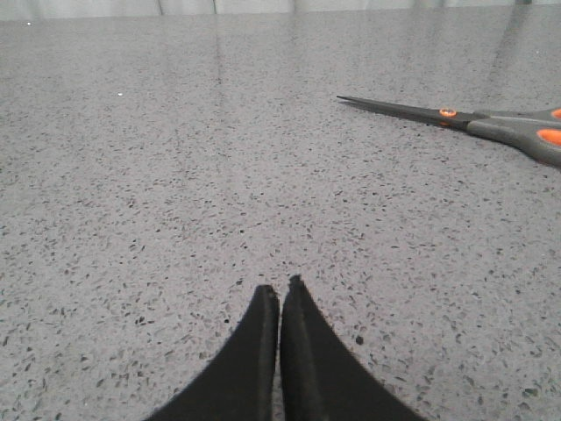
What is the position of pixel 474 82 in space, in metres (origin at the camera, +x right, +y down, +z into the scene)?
(0.160, -0.091, 0.359)

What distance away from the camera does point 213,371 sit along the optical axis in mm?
74

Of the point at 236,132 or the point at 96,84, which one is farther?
the point at 96,84

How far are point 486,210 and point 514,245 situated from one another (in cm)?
2.6

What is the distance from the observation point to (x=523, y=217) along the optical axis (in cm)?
21.2

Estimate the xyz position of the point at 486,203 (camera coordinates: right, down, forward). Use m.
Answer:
(0.105, 0.005, 0.223)

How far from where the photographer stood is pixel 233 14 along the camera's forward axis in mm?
578

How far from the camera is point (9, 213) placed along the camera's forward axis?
0.227 metres

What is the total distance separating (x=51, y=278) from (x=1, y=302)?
2.0cm

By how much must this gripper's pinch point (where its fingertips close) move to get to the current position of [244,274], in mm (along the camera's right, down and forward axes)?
(-15, 2, 69)

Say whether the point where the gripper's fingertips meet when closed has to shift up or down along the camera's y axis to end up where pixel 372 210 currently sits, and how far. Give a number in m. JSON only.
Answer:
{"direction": "up", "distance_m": 0.024}

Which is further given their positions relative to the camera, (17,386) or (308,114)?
(308,114)

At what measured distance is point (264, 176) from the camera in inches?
9.81

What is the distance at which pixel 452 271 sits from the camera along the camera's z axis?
18.3 centimetres

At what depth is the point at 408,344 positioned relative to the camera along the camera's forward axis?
15.5 cm

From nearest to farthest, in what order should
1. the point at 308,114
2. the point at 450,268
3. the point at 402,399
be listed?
the point at 402,399 → the point at 450,268 → the point at 308,114

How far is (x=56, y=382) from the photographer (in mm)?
147

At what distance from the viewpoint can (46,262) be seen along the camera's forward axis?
0.640 ft

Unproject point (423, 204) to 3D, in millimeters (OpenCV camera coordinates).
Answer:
(73, 6, 223)

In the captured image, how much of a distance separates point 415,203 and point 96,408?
0.166 metres

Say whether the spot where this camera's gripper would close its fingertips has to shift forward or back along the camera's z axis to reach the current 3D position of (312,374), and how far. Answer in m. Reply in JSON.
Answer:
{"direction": "back", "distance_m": 0.043}

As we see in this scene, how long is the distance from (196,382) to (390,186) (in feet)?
0.609

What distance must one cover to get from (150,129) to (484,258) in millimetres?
227

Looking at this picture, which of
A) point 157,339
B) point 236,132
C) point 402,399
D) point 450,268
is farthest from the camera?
point 236,132

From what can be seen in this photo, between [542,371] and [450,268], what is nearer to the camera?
[542,371]

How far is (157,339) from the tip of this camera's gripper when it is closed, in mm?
66

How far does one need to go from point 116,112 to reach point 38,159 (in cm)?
7.5
